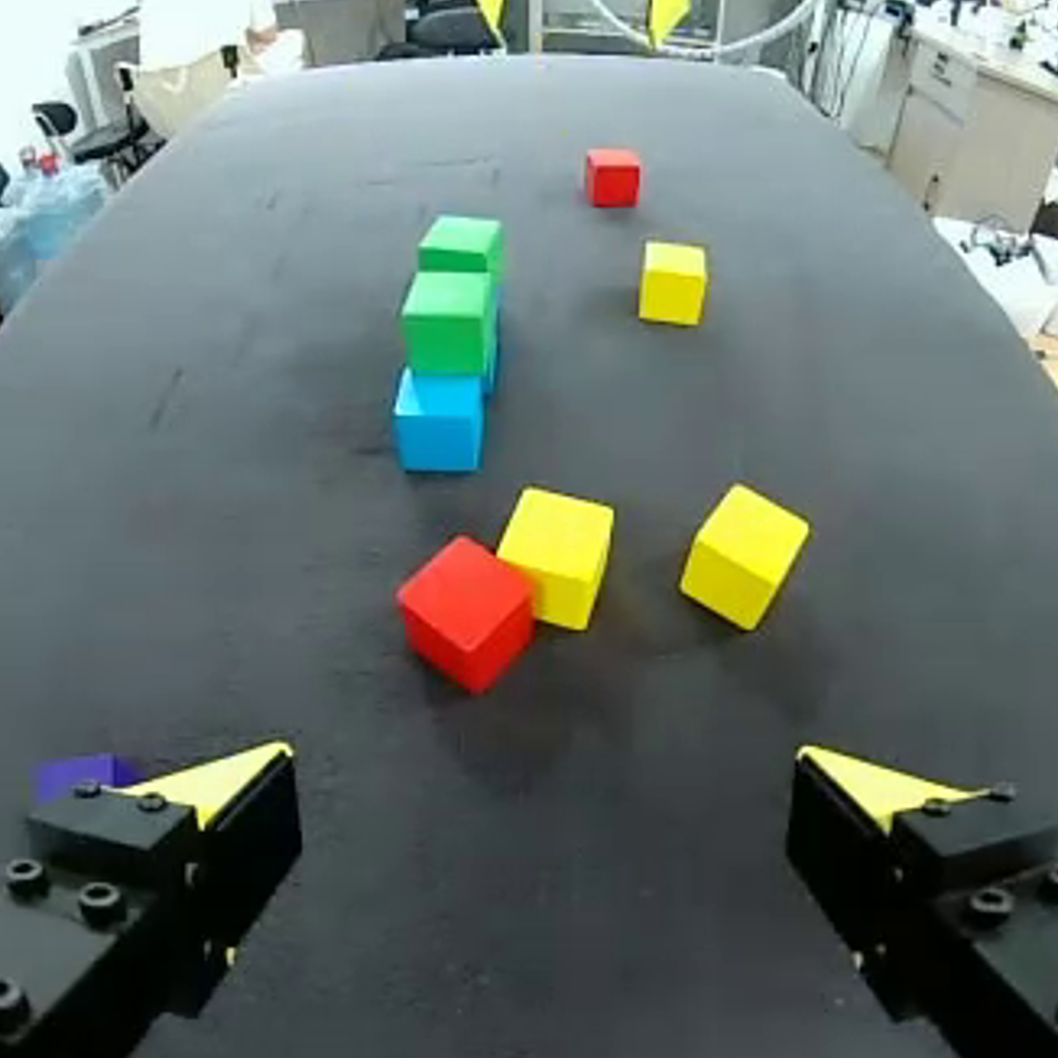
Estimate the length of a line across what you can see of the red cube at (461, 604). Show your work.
Real span ~ 4.0 cm
Edges: (423, 566), (515, 658)
Span in the image = sqrt((515 - 423)**2 + (658 - 566)**2) = 130 px
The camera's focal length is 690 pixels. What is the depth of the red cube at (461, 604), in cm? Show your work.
Distance from the camera = focal length * real span / span in the image = 690 * 4.0 / 130 = 21.2 cm
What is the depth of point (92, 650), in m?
0.210
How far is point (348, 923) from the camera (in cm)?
16.1
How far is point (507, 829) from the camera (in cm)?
18.2
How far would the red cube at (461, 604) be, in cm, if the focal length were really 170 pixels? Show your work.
Distance from the camera = focal length * real span / span in the image = 170 * 4.0 / 130 = 5.2 cm
